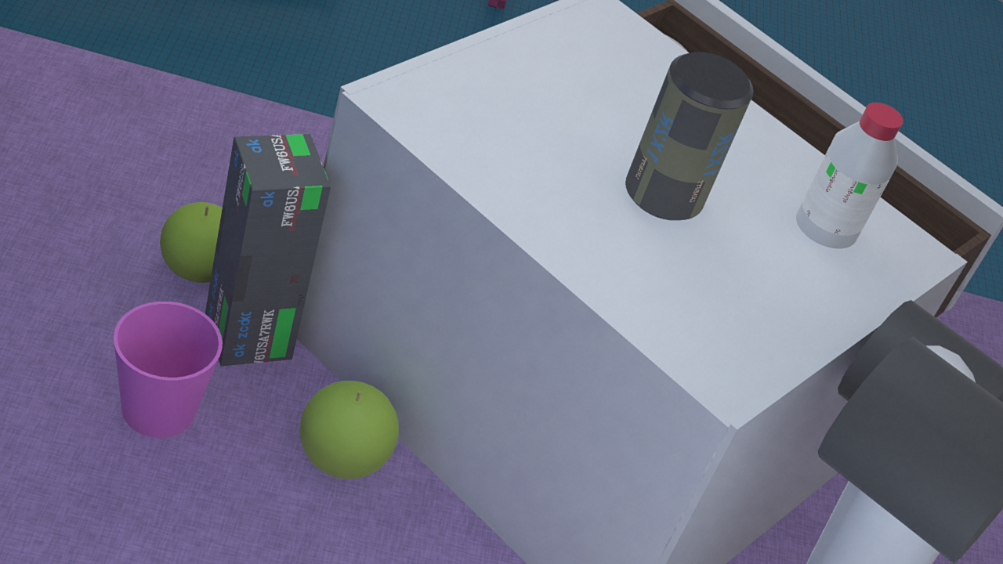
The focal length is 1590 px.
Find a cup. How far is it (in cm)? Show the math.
Location: (167, 354)
Endpoints: (163, 301), (178, 433)
Size in the image = sqrt((178 - 163)^2 + (433 - 301)^2) = 133 px
Real size ≈ 11.1 cm
Distance = focal length * real size / size in the image = 1590 * 11.1 / 133 = 132.7 cm
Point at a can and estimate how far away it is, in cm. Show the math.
Location: (688, 135)
Endpoints: (657, 216), (720, 57)
Size in the image = sqrt((720 - 657)^2 + (216 - 57)^2) = 171 px
Real size ≈ 13.3 cm
Distance = focal length * real size / size in the image = 1590 * 13.3 / 171 = 123.7 cm
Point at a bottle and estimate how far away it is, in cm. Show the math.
Location: (851, 178)
Endpoints: (817, 242), (889, 106)
Size in the image = sqrt((889 - 817)^2 + (242 - 106)^2) = 154 px
Real size ≈ 12.4 cm
Distance = focal length * real size / size in the image = 1590 * 12.4 / 154 = 128.0 cm
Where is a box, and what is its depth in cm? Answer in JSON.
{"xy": [266, 246], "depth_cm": 131.5}
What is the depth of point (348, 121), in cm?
127.5
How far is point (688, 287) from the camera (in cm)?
120.1
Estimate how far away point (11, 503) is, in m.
1.25
